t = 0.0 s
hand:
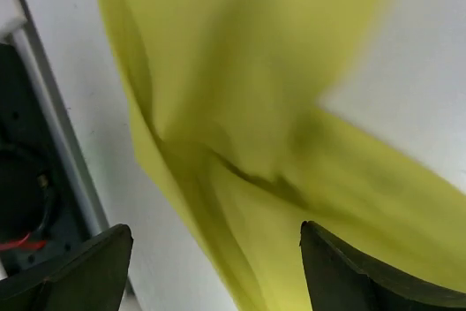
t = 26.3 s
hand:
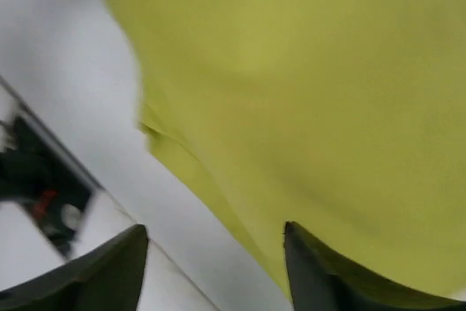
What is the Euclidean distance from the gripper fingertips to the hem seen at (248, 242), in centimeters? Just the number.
15.0
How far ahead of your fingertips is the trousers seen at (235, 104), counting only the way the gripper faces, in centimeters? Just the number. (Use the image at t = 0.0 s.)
7.4
